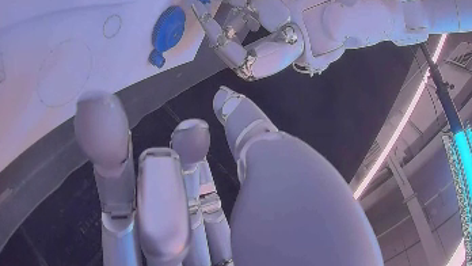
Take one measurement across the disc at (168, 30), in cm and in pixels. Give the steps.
True size ≈ 6.2 cm
Edge pixels: (158, 52), (179, 8)
Apparent size = √((179 - 158)² + (52 - 8)²) = 49 px
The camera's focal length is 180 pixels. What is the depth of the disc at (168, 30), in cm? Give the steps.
Depth = focal length × true size / apparent size = 180 × 6.2 / 49 = 22.8 cm
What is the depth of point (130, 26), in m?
0.178
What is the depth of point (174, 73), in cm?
38.7
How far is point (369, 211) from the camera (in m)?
2.369
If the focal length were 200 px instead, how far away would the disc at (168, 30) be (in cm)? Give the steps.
Depth = focal length × true size / apparent size = 200 × 6.2 / 49 = 25.3 cm
